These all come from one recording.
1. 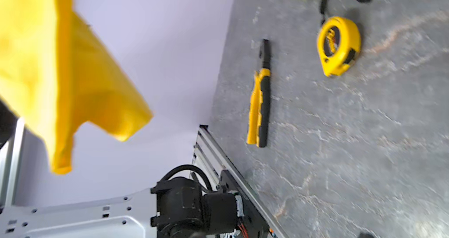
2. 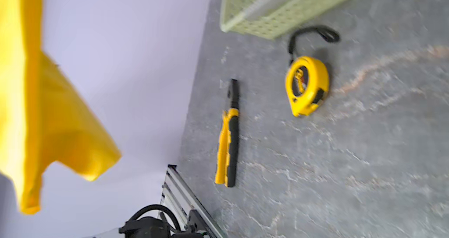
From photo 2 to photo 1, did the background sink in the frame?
No

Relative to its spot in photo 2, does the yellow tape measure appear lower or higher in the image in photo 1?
Higher

